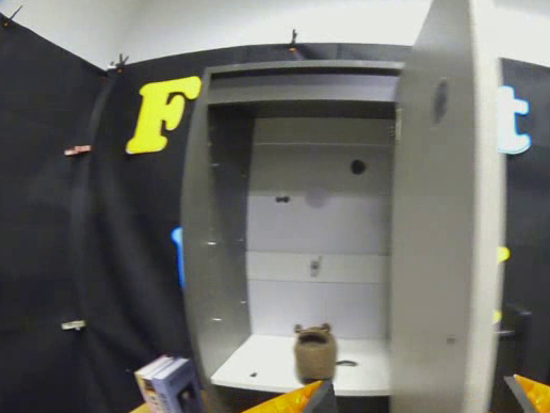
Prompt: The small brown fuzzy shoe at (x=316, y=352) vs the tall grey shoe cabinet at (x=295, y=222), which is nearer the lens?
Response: The small brown fuzzy shoe is nearer.

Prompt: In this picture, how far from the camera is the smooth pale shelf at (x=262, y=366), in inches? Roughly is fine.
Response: Its depth is about 24 inches.

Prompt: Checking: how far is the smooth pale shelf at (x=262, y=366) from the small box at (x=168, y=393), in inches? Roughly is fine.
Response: It's about 11 inches.

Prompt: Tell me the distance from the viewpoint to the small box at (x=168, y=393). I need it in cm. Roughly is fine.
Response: The small box at (x=168, y=393) sits about 68 centimeters away.

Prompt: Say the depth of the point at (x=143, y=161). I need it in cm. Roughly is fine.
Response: 109 centimeters.

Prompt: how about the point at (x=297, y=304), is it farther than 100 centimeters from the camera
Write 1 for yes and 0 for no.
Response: 0

